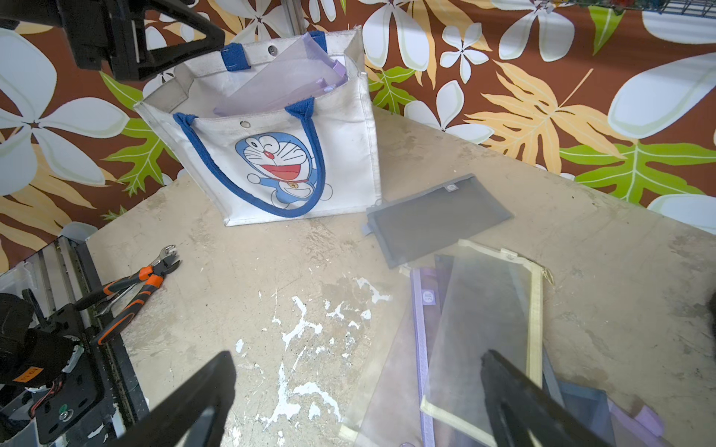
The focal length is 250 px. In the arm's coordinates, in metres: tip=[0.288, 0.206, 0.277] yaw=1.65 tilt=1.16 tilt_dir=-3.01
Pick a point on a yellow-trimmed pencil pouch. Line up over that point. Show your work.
Yellow-trimmed pencil pouch: at (487, 317)
Going straight down, the gripper lands at: (383, 420)
Error right in the image ≈ 0.139 m
Error up in the image ≈ 0.096 m
Image right, in the arm's axes = (cos(yaw), sin(yaw)) = (cos(1.65), sin(1.65)) = (-0.079, 0.997)
Image up, in the arm's axes = (-sin(yaw), cos(yaw)) = (-0.997, -0.079)
Move = error right × image right + error up × image up = 0.139 × (-0.079, 0.997) + 0.096 × (-0.997, -0.079) = (-0.107, 0.131) m
Goal = tip + move = (0.288, 0.206) + (-0.107, 0.131) = (0.181, 0.337) m
Distance to move = √((-0.107)² + 0.131²) = 0.169 m
Lined up already (within 0.02 m)? 0.169 ≥ 0.02, so no
